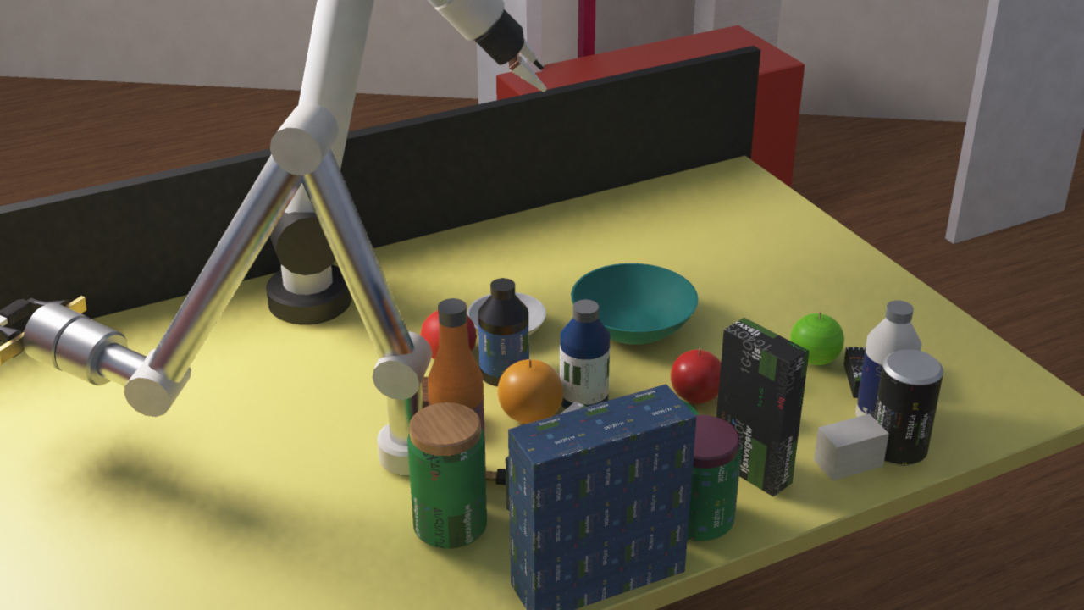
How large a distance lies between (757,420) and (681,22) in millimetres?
3013

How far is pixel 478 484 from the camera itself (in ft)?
4.64

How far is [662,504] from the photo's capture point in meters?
1.35

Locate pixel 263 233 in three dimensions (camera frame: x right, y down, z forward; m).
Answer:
(-0.284, -0.073, 1.395)

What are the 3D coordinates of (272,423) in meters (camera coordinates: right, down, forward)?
(-0.322, 0.141, 1.628)

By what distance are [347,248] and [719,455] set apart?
0.44m

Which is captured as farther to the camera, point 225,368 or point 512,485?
point 225,368

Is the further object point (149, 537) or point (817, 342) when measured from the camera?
point (817, 342)

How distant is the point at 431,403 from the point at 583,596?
0.871 ft

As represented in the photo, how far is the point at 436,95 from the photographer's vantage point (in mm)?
4549

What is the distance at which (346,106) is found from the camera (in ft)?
5.53

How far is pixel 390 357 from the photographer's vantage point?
146.8 cm

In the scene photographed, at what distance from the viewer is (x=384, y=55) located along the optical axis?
4.49 m

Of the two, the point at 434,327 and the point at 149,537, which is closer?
the point at 149,537

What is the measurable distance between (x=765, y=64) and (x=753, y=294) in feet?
5.86

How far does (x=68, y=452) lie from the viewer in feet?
5.19

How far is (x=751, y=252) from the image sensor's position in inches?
77.16
